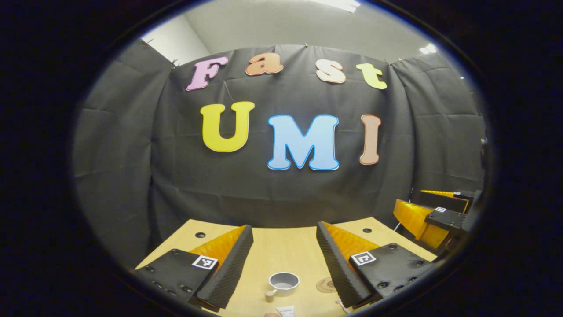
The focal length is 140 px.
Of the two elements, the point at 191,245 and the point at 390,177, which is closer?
the point at 191,245

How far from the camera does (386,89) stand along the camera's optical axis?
27.37 inches

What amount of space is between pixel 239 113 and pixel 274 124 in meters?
0.214

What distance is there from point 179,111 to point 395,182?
1.626 meters

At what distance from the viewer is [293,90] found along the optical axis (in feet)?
2.396

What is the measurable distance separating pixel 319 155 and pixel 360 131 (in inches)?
12.81

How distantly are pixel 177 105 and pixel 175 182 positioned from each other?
605 millimetres

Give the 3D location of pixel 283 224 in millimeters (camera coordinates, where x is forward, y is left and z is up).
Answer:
(768, -16, -449)

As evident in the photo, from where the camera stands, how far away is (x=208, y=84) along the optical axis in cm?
70.6

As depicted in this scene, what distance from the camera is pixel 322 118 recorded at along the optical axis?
2.373ft

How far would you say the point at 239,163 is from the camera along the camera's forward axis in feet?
2.432

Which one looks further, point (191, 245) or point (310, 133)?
point (310, 133)

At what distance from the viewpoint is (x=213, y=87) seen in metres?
0.709

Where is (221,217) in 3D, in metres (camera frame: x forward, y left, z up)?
(0.750, 0.376, -0.409)

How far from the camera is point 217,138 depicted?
726 mm

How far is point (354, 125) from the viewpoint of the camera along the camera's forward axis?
741 millimetres

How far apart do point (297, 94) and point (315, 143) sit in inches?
13.74

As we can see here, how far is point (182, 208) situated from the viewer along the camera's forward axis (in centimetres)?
73.9

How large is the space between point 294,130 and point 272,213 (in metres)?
0.550

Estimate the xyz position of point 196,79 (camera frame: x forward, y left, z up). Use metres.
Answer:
(0.693, 0.602, 0.654)
